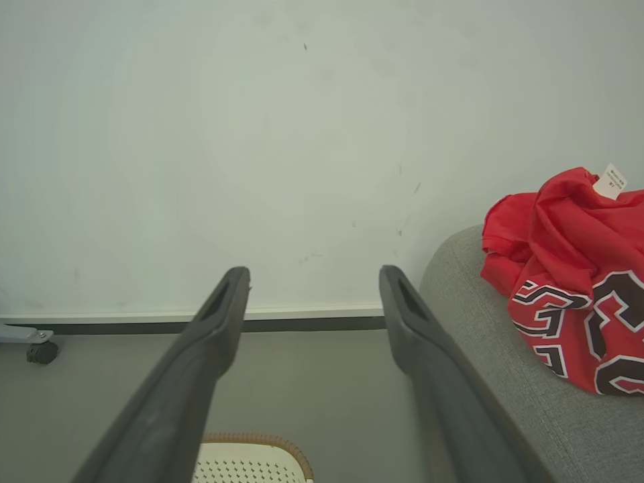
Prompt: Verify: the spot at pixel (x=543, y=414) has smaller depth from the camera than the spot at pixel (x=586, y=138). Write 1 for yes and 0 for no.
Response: 1

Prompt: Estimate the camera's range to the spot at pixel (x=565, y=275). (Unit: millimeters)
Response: 243 mm.

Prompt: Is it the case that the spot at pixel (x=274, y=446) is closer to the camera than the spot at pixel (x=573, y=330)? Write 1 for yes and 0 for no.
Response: 0

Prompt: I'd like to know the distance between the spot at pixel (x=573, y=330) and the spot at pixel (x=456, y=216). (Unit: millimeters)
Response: 387 mm.

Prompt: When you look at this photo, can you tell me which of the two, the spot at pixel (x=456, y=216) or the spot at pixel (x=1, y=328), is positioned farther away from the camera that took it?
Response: The spot at pixel (x=1, y=328).

